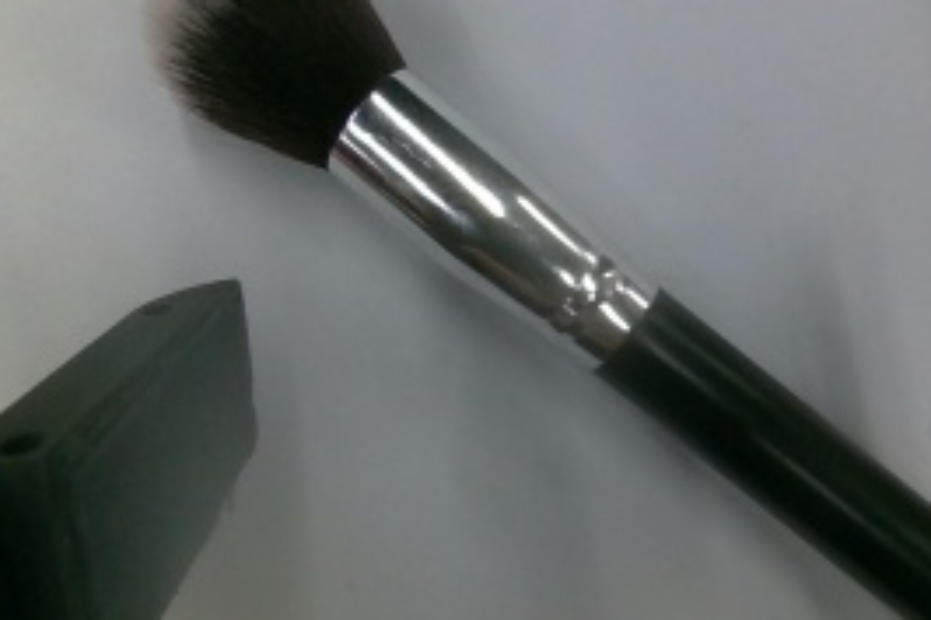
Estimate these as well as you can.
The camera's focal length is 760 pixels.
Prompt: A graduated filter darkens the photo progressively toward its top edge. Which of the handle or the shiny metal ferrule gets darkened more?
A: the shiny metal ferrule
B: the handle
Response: A

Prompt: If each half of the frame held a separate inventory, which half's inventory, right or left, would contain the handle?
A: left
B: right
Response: B

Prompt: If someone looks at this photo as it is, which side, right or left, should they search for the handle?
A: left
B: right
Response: B

